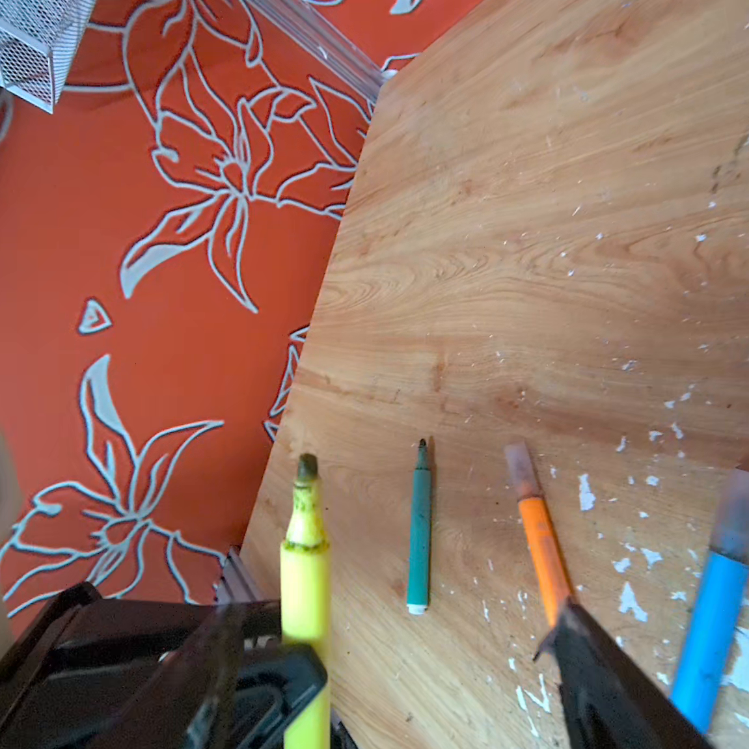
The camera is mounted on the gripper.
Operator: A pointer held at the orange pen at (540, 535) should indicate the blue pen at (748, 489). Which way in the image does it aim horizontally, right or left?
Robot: right
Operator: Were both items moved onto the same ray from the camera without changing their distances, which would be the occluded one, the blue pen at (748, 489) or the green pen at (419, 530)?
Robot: the green pen
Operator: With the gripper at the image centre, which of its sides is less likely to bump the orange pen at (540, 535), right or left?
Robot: left
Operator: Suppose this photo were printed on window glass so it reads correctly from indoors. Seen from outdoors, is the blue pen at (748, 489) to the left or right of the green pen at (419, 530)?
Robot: left
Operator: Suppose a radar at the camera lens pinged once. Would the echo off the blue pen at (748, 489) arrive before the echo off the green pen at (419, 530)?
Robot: yes
